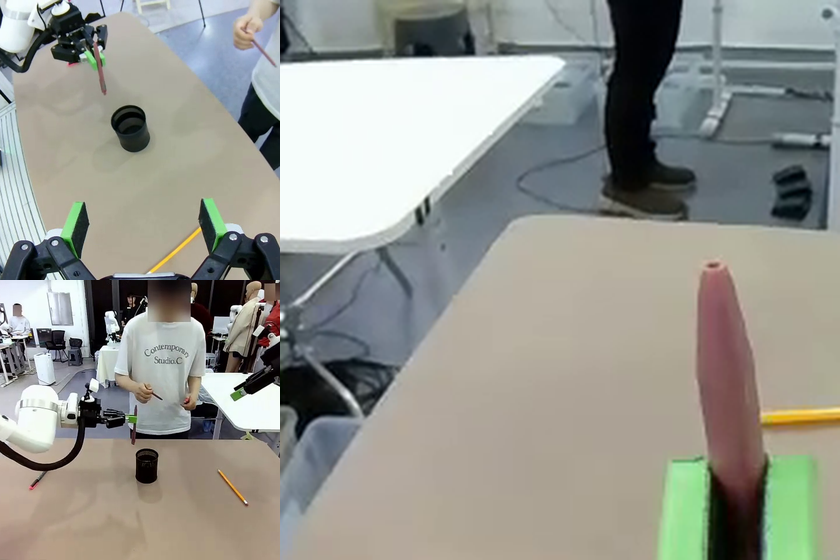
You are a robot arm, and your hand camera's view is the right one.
The camera is separated from the dark red-brown pen located at <733, 391> by 0.133 m.
By my estimate, the point at <556, 46> is 4.122 m from the camera.
Seen from the camera, the point at <769, 528> lies at a depth of 0.127 m.
Comparing how far the point at <301, 161> and the point at <363, 311> are from the camera, the nearer is the point at <301, 161>.
